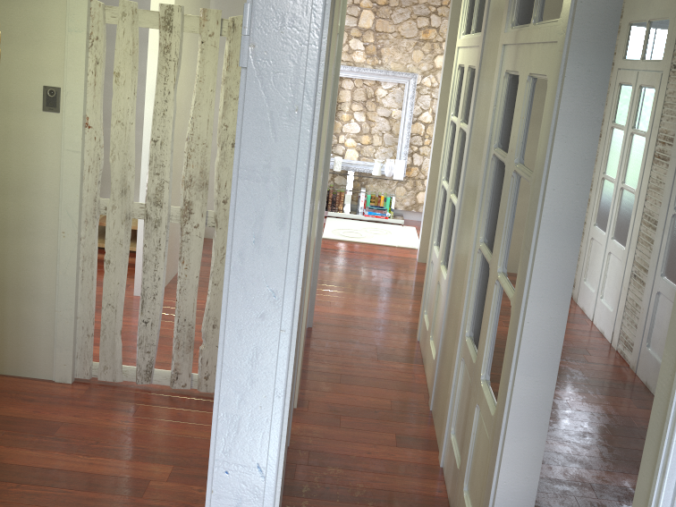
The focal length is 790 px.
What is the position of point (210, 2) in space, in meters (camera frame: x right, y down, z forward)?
(-1.20, -2.37, 7.36)

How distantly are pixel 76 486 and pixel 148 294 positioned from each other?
3.87ft

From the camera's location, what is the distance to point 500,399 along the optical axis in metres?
2.80

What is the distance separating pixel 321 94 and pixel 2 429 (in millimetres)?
3275

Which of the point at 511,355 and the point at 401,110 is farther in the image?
the point at 401,110

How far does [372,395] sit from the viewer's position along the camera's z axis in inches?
187

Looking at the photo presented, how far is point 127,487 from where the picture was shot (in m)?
3.55

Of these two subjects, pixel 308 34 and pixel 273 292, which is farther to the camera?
pixel 273 292

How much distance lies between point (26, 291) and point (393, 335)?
258 cm

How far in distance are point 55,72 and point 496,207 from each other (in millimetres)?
2348

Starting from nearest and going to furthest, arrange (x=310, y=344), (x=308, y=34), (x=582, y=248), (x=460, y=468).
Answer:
(x=308, y=34), (x=460, y=468), (x=310, y=344), (x=582, y=248)

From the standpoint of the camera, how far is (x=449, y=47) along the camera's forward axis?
7396mm

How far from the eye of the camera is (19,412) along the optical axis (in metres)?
4.09

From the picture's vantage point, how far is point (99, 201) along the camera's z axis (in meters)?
4.28

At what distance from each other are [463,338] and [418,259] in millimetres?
4153

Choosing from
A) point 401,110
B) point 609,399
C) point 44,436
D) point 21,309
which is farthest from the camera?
point 401,110

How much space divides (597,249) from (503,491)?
4379 mm

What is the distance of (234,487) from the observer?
1.44 m

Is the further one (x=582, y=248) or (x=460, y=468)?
(x=582, y=248)

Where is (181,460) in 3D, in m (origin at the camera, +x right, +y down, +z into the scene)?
(-0.74, 0.98, 3.82)

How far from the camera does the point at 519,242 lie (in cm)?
784

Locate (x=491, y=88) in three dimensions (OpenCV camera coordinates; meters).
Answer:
(0.73, -0.79, 3.74)

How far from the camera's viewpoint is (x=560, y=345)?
2.61 m
